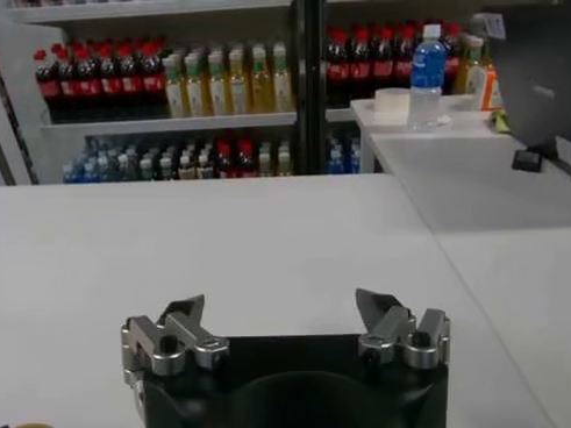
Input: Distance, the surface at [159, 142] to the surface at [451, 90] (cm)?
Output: 108.2
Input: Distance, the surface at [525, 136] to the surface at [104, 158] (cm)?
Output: 126.1
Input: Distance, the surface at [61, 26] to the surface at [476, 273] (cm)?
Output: 165.7
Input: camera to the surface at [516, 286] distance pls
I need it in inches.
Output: 14.6
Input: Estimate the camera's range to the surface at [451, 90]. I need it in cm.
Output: 127.7
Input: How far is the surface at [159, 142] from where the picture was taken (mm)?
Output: 1523
